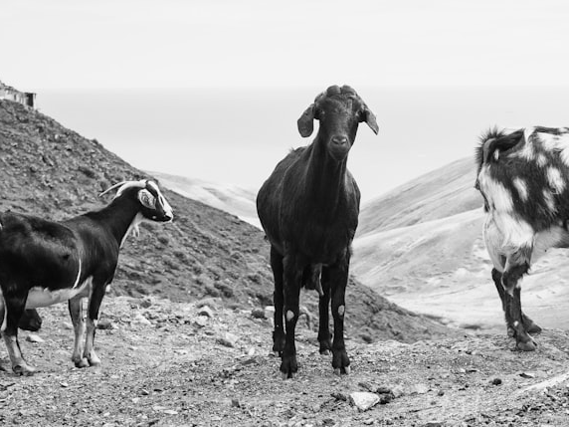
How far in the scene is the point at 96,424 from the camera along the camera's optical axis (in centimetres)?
1058

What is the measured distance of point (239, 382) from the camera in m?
11.7

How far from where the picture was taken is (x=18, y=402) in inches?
454

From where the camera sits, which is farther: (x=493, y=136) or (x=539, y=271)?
(x=539, y=271)

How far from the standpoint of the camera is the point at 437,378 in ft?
36.9

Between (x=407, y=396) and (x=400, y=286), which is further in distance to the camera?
(x=400, y=286)

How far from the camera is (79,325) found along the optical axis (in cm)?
1417

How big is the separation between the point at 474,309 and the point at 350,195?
120 feet

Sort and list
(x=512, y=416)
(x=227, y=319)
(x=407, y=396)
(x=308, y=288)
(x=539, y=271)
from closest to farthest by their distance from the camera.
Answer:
1. (x=512, y=416)
2. (x=407, y=396)
3. (x=308, y=288)
4. (x=227, y=319)
5. (x=539, y=271)

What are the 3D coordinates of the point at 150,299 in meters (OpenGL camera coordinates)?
(-2.40, -1.54, -19.64)

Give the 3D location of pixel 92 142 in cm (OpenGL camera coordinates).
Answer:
(-514, 189, -2933)

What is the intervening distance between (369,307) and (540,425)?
15910mm

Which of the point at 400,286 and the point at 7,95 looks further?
the point at 400,286

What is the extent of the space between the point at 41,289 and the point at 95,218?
1.89m

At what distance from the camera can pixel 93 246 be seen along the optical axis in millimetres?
13966

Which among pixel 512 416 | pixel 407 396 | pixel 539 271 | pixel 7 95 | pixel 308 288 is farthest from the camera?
pixel 539 271

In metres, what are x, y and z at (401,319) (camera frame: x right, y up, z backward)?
(2.66, -2.40, -24.42)

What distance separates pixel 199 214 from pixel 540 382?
19421 mm

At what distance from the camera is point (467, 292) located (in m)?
55.1

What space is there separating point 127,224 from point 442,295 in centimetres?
4229

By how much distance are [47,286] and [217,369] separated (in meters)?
2.29

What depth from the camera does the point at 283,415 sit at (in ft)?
33.8

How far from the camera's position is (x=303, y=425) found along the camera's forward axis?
9.73 metres
